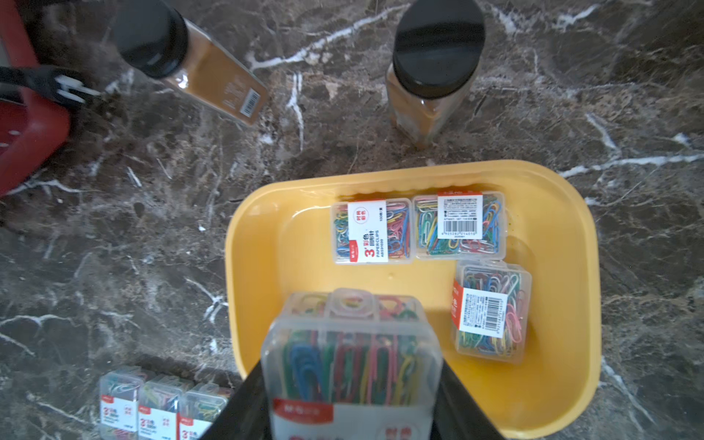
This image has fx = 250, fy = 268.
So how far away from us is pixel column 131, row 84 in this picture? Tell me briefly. 0.28 m.
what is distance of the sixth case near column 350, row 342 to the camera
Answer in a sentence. The sixth case near column 350, row 342 sits about 0.07 m away.
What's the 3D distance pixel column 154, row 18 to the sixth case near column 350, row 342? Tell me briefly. Roughly 0.20 m.
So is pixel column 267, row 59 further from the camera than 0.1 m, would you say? yes
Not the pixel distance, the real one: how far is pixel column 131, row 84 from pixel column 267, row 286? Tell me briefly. Just about 0.27 m.
